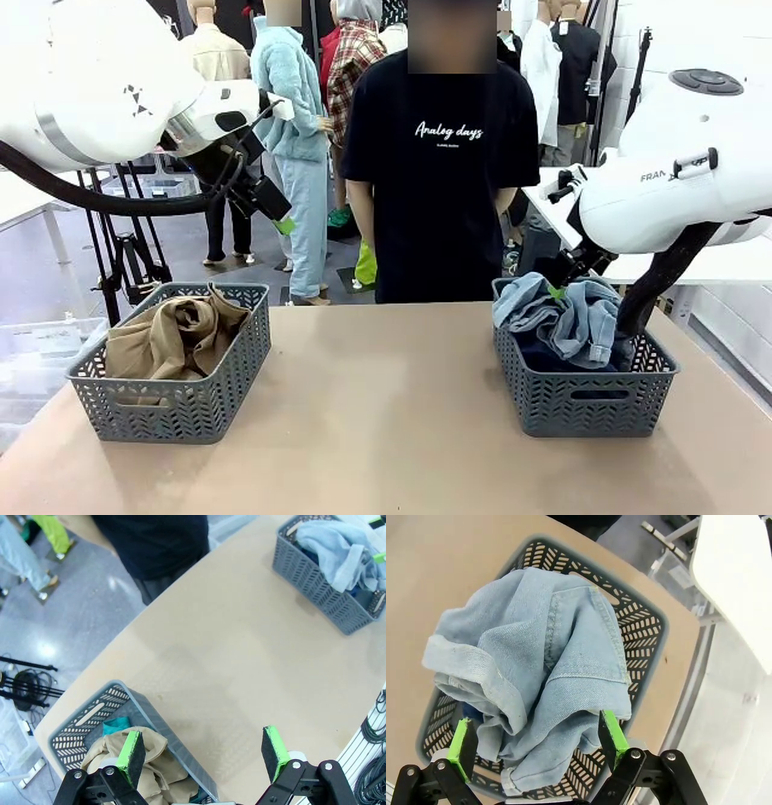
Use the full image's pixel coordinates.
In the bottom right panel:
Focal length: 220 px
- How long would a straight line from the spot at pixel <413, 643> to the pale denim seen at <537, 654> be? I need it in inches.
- About 10.5in
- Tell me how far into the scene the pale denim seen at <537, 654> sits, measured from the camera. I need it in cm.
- About 16.7cm
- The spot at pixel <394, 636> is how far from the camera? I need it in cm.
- About 27.2cm
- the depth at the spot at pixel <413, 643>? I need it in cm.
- About 28.4cm
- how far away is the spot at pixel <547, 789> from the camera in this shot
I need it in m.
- About 0.281m
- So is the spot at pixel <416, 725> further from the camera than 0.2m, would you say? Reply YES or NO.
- YES
